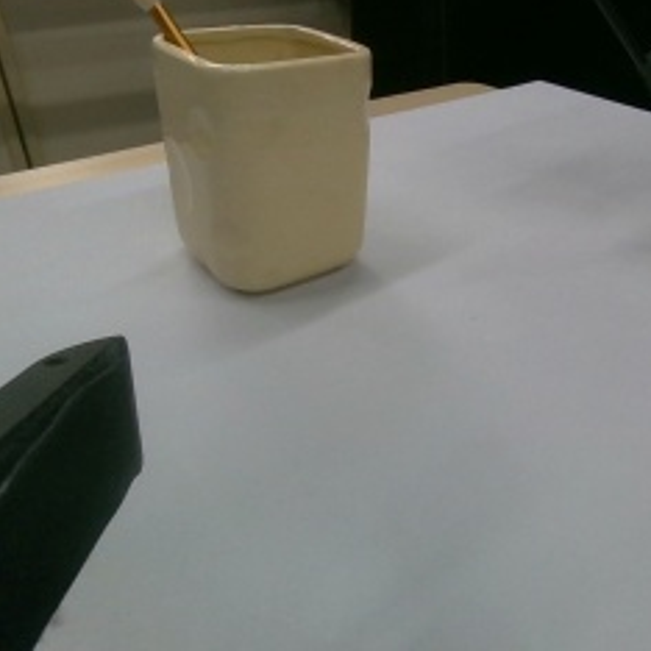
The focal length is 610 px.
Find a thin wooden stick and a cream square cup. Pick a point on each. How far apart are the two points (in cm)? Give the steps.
Thin wooden stick: at (157, 15), depth ≈ 27.0 cm
Cream square cup: at (265, 157), depth ≈ 25.7 cm
Difference in the image plane ≈ 8.5 cm
Depth difference = 27.0 - 25.7 = 1.3 cm
Straight-line distance = sqrt(difference in the image plane^2 + depth difference^2) = sqrt(8.5^2 + 1.3^2) = 8.6 cm
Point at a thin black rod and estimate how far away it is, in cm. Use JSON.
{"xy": [627, 34], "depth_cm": 33.1}
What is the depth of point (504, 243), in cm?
35.8
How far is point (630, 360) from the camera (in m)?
0.272
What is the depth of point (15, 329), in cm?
27.4
